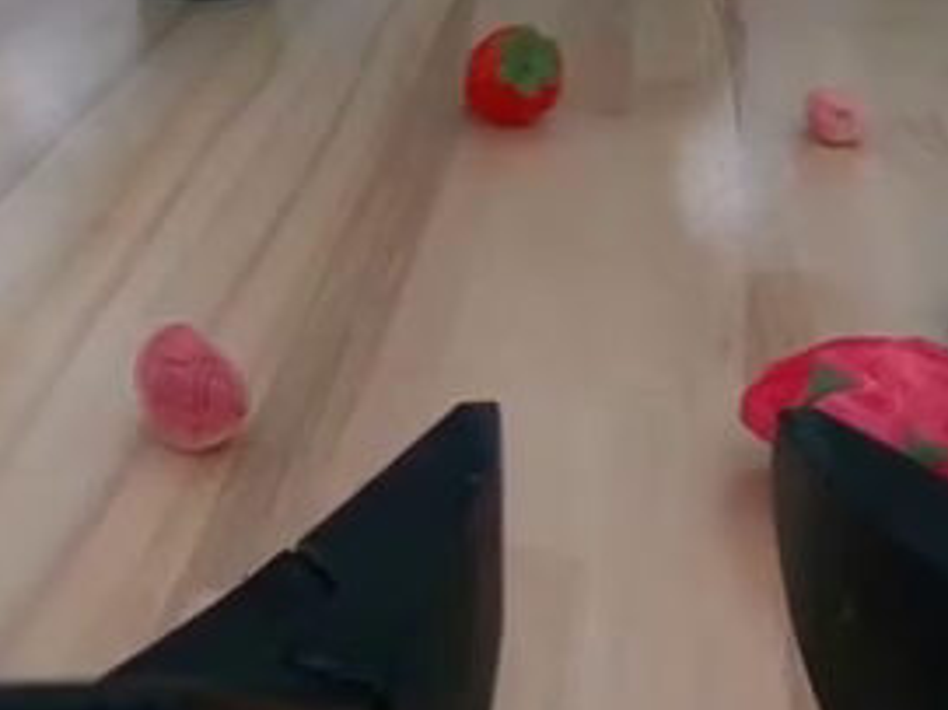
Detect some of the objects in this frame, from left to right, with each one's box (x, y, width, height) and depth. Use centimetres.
pink fabric ball: [133, 322, 115, 129]; 28.8 cm
red strawberry plush: [465, 24, 98, 102]; 44.8 cm
pink fabric ball: [805, 87, 59, 60]; 47.2 cm

